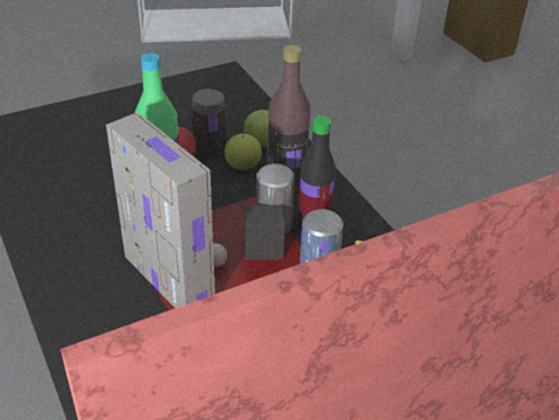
- depth from camera for the can @ (x=277, y=190)
Reply in plain English.
- The range from the camera to the can @ (x=277, y=190) is 1.28 metres.
- how far is it the point at (x=116, y=218) to the jar @ (x=209, y=122)
Reply in plain English.
- The Euclidean distance from the point at (x=116, y=218) to the jar @ (x=209, y=122) measures 0.26 metres.
- how far between the can @ (x=277, y=190) and the bottle @ (x=317, y=171)
Reply in plain English.
- Straight-line distance, the can @ (x=277, y=190) to the bottle @ (x=317, y=171): 0.08 metres.
- Could you estimate how far the point at (x=280, y=257) is from the camera? Reply in plain English.
- Looking through the camera, the point at (x=280, y=257) is about 1.31 metres away.
- How far back from the lens is the bottle @ (x=317, y=171)? Reply in plain English.
- The z-distance from the camera to the bottle @ (x=317, y=171) is 1.28 metres.
- Which one is more in the foreground, the box @ (x=264, y=232) or the jar @ (x=209, y=122)? Reply in plain English.
- In this photo, of the box @ (x=264, y=232) and the jar @ (x=209, y=122), the one closer to the camera is the box.
- From the camera's point of view, which is nearer: the point at (x=117, y=99) or the point at (x=556, y=155)? Reply in plain English.
- Looking at the point at (x=117, y=99) and the point at (x=556, y=155), what sits nearer the lens is the point at (x=117, y=99).
